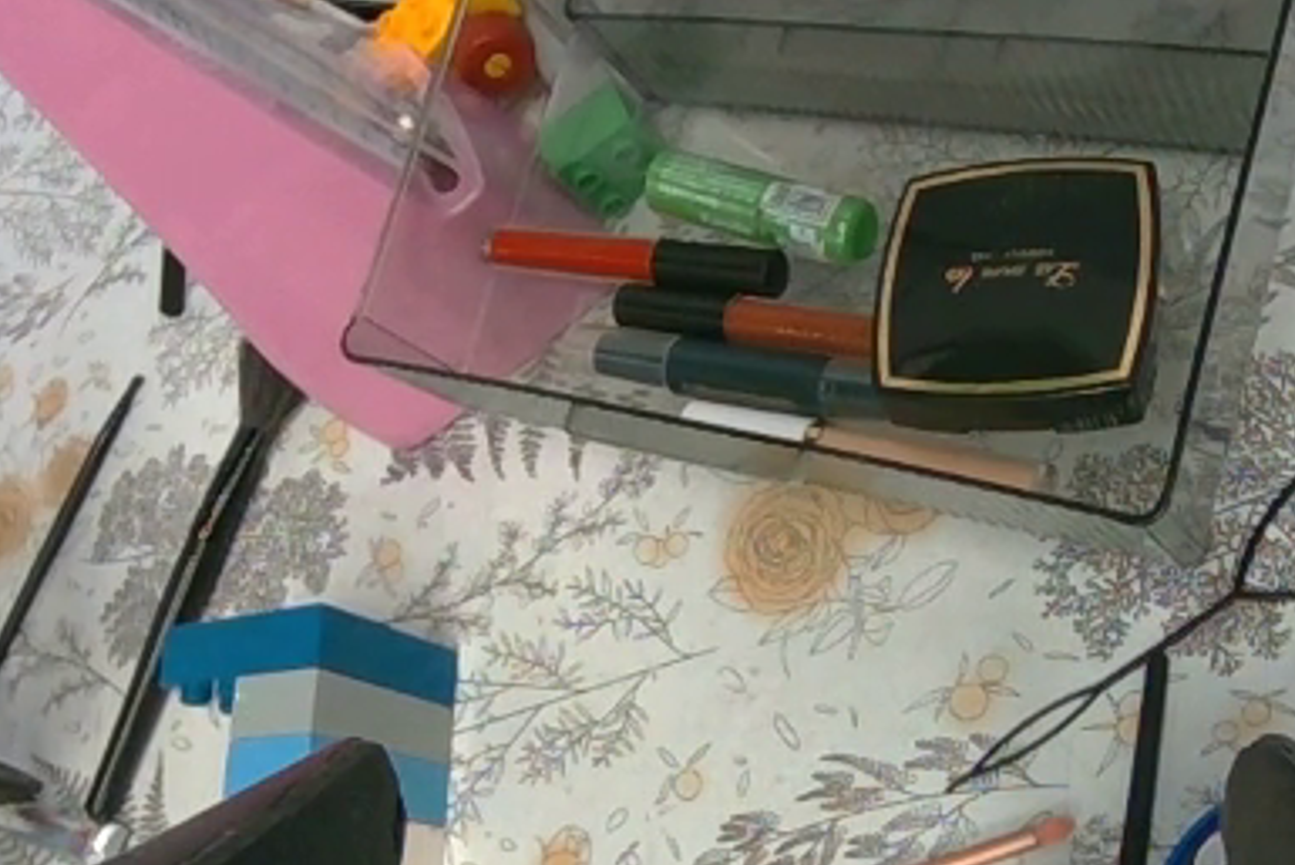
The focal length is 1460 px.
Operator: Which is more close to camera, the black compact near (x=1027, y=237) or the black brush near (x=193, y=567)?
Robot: black compact
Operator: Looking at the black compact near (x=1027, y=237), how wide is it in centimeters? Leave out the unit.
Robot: 6
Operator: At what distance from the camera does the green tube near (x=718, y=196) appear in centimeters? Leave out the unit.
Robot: 39
